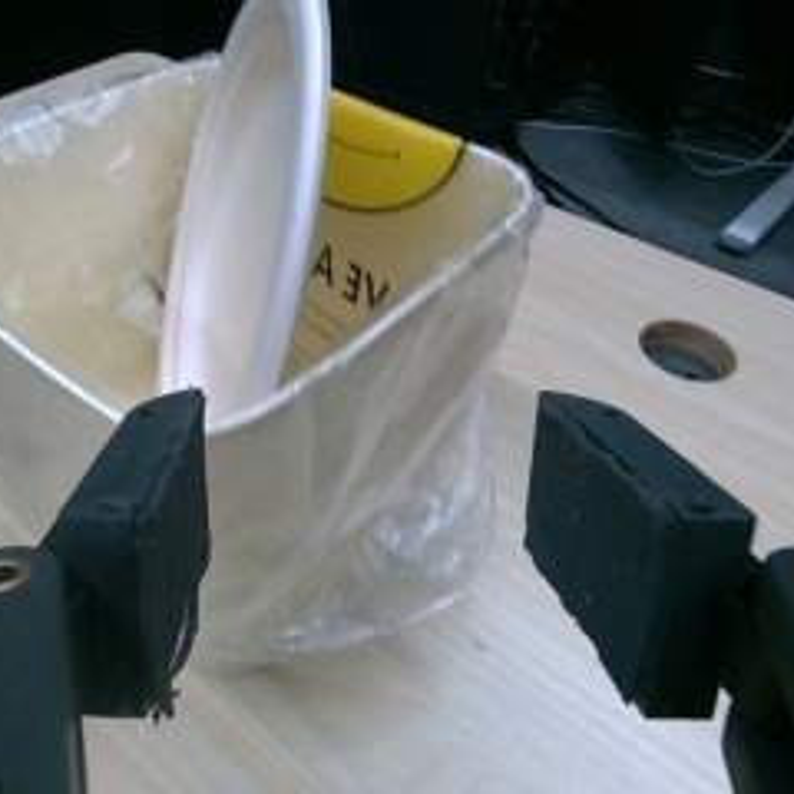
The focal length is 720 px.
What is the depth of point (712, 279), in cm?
43.0
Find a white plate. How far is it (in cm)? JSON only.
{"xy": [253, 200], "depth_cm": 27.5}
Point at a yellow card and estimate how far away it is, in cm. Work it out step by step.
Location: (395, 157)
Edges: (363, 210), (399, 117)
Size in the image = √((399 − 363)² + (210 − 117)²) = 100 px
True size ≈ 3.3 cm
Depth = focal length × true size / size in the image = 720 × 3.3 / 100 = 23.8 cm
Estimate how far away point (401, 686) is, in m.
0.256
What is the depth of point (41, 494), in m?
0.217
